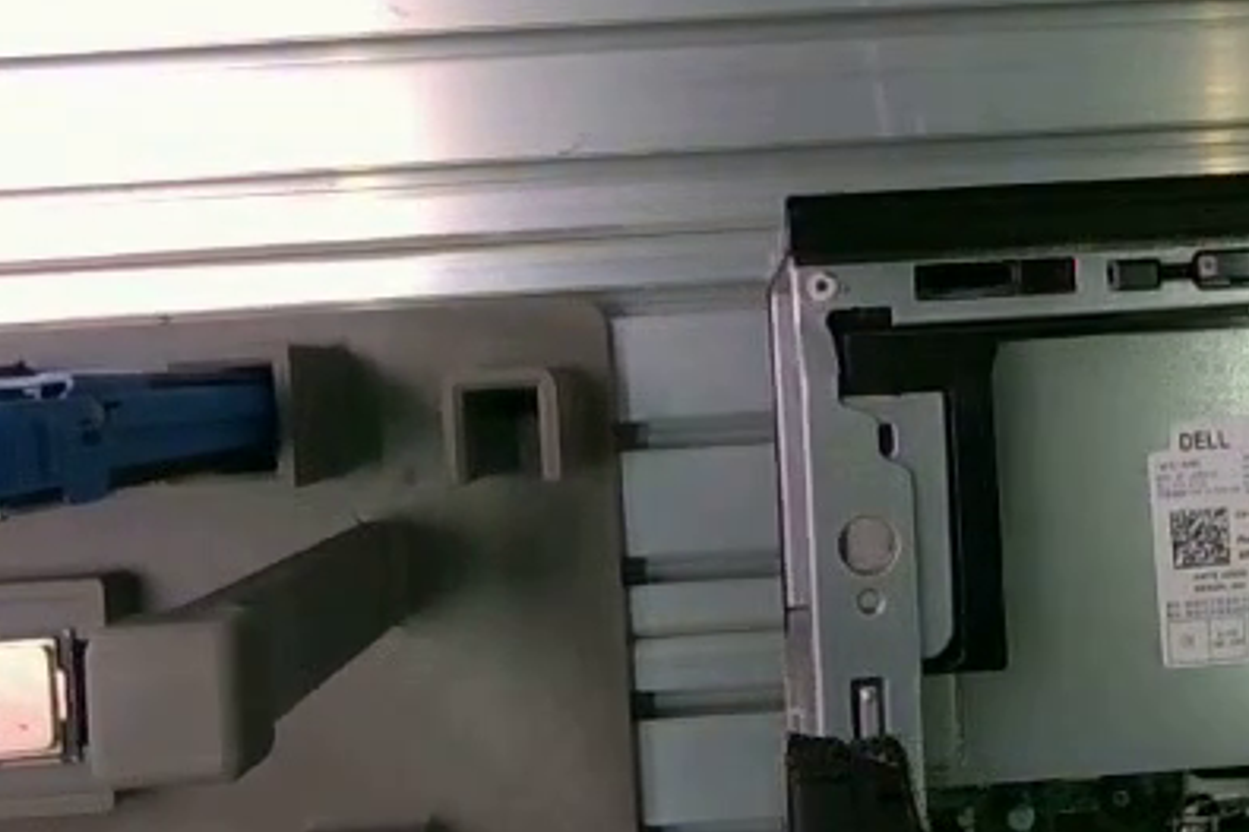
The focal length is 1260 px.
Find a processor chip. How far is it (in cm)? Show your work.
Pixel: (4, 700)
Edge pixels: (6, 643), (6, 760)
Span in the image = 760 - 643 = 117 px
True span ≈ 3.2 cm
Distance = focal length · true span / span in the image = 1260 · 3.2 / 117 = 34.5 cm
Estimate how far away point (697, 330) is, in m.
0.37
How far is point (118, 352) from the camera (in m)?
0.36
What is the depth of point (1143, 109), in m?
0.38
